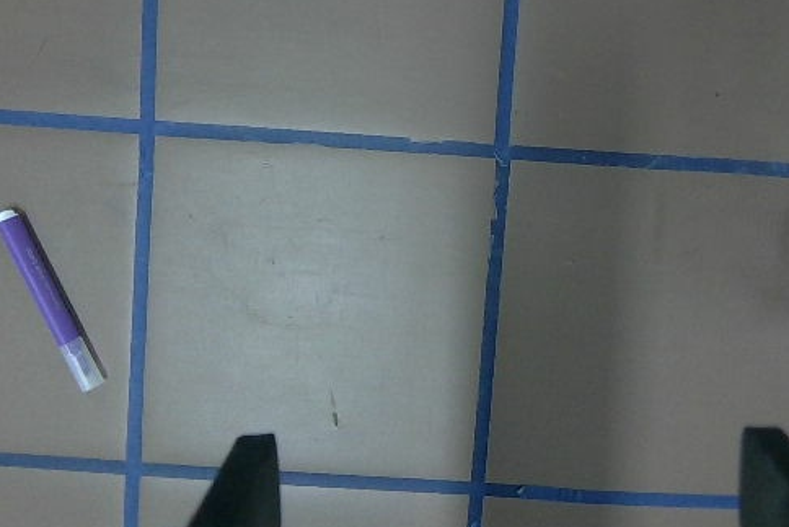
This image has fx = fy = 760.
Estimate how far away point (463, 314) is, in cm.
52.3
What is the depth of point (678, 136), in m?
0.514
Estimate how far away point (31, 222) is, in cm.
51.3
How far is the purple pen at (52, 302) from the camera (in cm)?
51.7
